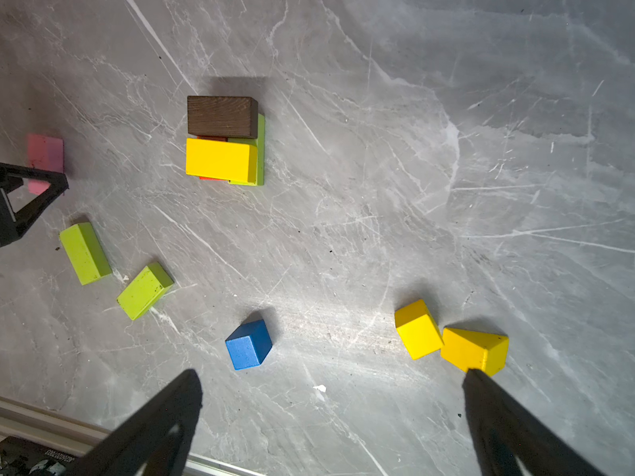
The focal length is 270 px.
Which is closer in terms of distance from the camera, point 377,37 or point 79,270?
point 377,37

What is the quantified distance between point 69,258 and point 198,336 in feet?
0.54

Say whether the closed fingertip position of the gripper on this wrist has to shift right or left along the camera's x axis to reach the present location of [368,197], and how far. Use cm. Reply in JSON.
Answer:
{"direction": "right", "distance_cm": 4.2}

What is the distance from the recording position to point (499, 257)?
222 millimetres

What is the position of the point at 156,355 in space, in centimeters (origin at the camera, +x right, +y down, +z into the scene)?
(-18.8, 12.9, 32.8)

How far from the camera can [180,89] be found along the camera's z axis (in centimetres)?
26.6

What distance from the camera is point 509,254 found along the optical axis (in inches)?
8.66

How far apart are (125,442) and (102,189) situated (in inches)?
12.60

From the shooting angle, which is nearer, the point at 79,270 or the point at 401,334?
the point at 401,334

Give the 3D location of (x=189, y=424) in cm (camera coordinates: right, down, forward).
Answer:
(-4.2, 5.8, 9.2)

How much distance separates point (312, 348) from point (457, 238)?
173 millimetres

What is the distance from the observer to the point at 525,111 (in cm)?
20.0

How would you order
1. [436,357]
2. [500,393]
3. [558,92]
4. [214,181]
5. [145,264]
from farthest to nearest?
[145,264] → [214,181] → [436,357] → [558,92] → [500,393]

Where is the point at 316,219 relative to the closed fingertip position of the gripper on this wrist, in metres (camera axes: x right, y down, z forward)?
(-0.005, -0.065, 0.159)

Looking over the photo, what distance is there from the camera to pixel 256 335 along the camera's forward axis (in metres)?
0.27

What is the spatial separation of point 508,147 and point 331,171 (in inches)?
5.82

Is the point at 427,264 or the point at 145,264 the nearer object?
the point at 427,264

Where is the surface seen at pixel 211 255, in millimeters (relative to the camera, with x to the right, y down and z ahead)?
(-111, 16, 288)

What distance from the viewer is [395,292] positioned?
0.25m

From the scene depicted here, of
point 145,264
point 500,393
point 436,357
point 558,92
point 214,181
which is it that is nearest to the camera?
point 500,393

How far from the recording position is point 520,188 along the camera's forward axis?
210mm

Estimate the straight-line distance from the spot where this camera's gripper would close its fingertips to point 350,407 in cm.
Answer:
22.0

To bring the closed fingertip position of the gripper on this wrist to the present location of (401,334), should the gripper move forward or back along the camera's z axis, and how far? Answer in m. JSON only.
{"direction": "forward", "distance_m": 0.128}

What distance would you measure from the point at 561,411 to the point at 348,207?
257 millimetres

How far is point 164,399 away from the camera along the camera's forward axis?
81 mm

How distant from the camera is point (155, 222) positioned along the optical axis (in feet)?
0.98

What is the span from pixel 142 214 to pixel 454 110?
32.3 cm
